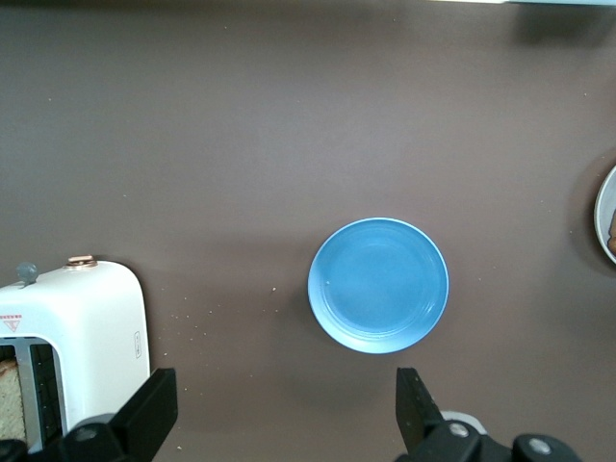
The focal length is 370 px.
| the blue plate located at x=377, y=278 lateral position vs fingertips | 0.106 m right. |
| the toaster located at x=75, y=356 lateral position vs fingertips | 0.249 m left. |
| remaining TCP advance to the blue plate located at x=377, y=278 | 0.378 m. |
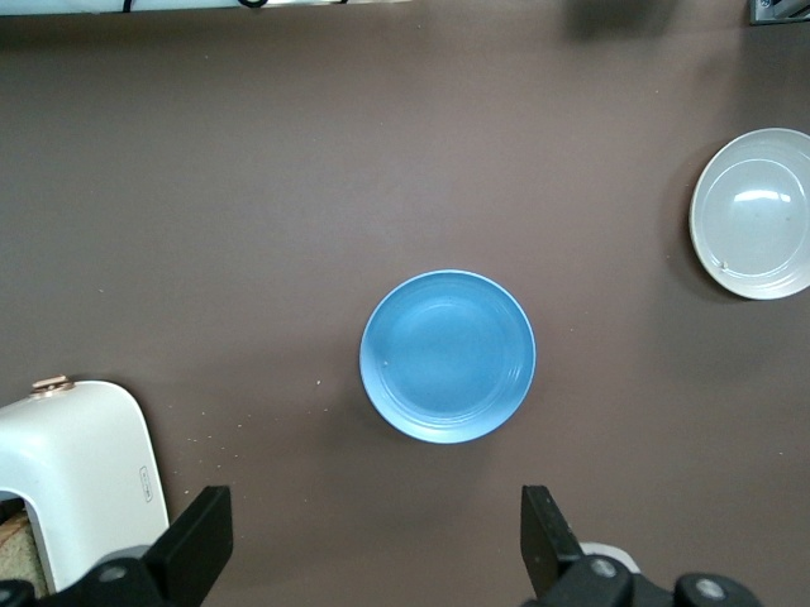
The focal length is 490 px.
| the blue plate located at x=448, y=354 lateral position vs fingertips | 0.055 m right. |
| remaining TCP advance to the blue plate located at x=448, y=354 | 0.402 m. |
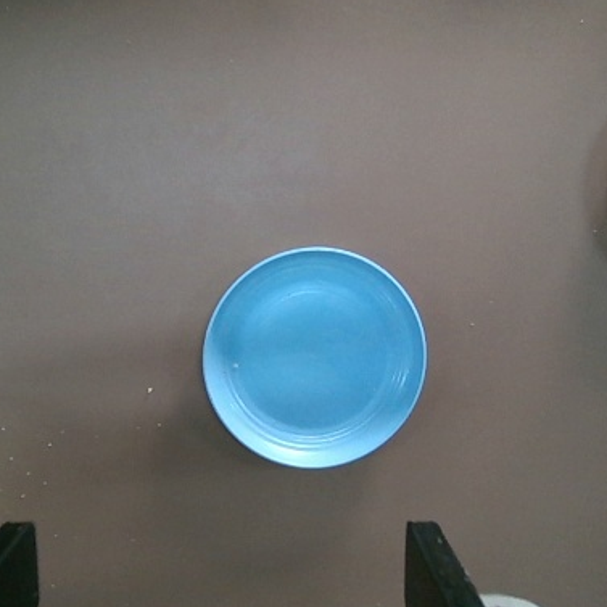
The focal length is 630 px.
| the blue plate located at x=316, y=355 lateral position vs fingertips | 0.058 m right. |
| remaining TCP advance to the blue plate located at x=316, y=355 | 0.402 m. |
